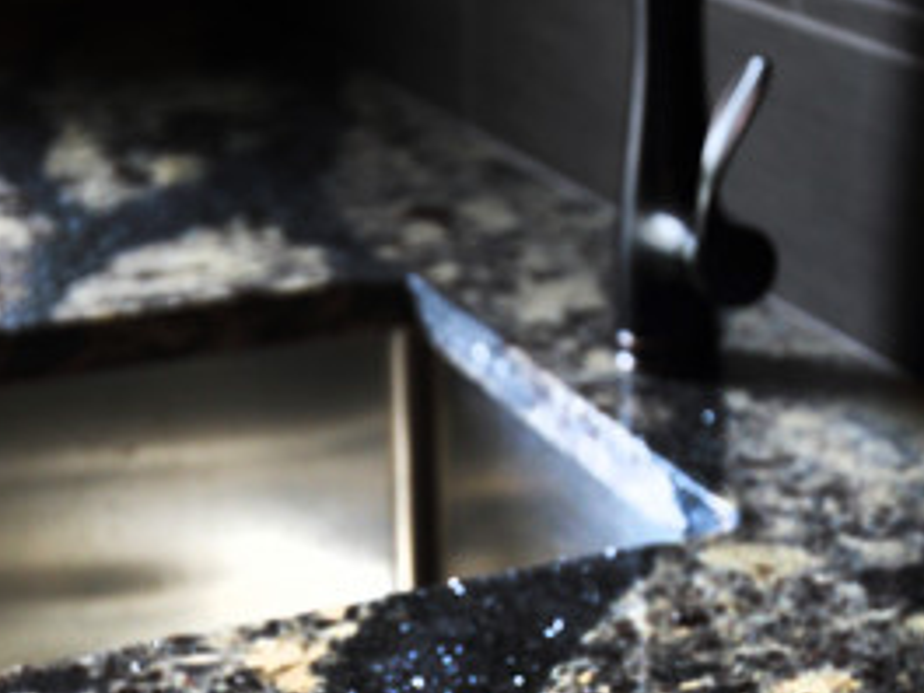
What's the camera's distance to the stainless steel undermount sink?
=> 1.61 m.
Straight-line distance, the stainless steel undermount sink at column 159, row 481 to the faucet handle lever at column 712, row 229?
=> About 0.30 m apart.
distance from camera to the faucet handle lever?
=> Around 1.44 m.
